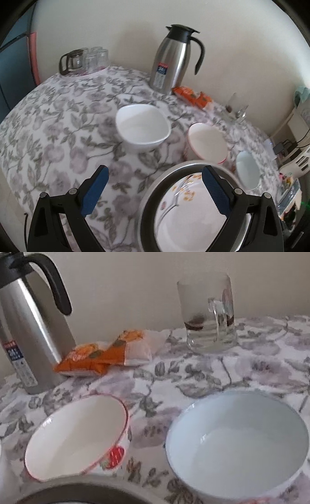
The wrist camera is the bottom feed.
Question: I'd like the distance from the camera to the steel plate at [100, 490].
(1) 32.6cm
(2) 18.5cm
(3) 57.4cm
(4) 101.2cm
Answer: (2) 18.5cm

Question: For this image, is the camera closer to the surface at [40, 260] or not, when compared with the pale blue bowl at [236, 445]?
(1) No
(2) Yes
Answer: (1) No

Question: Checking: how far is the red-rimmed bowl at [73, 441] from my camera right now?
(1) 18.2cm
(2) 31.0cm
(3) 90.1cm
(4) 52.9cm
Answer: (2) 31.0cm

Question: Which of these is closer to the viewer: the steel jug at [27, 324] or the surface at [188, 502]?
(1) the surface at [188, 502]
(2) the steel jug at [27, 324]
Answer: (1) the surface at [188, 502]

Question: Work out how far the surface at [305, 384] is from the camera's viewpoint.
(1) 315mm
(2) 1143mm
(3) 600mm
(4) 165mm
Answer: (1) 315mm

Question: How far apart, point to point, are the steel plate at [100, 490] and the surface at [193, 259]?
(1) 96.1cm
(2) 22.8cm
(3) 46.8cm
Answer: (3) 46.8cm

